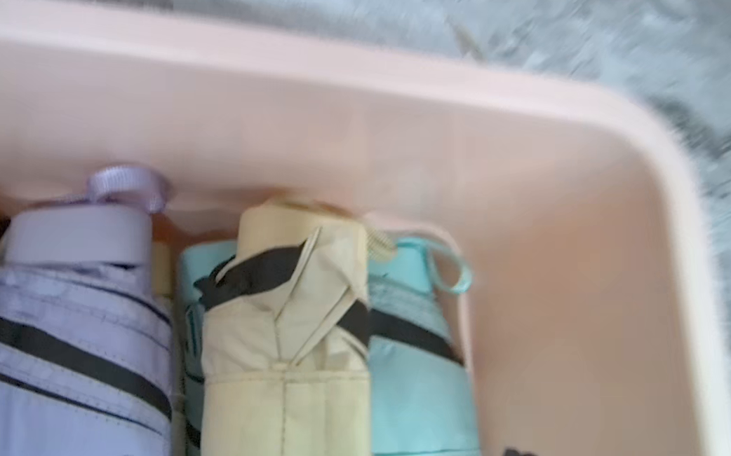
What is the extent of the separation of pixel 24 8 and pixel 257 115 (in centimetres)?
5.7

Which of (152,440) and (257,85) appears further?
(152,440)

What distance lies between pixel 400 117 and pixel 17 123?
0.110 meters

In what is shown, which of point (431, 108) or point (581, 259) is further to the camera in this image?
point (581, 259)

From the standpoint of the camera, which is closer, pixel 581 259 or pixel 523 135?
pixel 523 135

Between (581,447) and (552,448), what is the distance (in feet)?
0.047

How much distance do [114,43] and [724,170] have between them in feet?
1.255

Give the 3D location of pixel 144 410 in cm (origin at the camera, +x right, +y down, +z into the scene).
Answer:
(-7.3, 5.6, 15.2)

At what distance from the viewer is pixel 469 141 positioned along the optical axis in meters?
0.141

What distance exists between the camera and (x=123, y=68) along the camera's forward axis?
0.107 m

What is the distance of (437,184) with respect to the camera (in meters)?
0.170

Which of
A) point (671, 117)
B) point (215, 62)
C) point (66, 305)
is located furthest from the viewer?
point (671, 117)

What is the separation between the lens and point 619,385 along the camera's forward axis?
14.2 centimetres

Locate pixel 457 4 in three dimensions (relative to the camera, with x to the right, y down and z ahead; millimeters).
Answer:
(57, -135, 304)

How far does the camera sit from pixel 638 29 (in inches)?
13.60

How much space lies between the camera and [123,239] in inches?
6.65

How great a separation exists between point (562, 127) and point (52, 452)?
17.3 centimetres

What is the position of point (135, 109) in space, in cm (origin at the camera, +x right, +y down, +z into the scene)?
(-6.4, -3.1, 12.3)

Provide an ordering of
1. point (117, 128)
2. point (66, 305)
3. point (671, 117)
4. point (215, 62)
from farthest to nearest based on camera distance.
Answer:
point (671, 117), point (66, 305), point (117, 128), point (215, 62)

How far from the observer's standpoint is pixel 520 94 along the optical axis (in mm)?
124

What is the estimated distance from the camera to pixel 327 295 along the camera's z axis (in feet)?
0.497

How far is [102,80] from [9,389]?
10.1cm

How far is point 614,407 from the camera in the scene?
5.66 inches
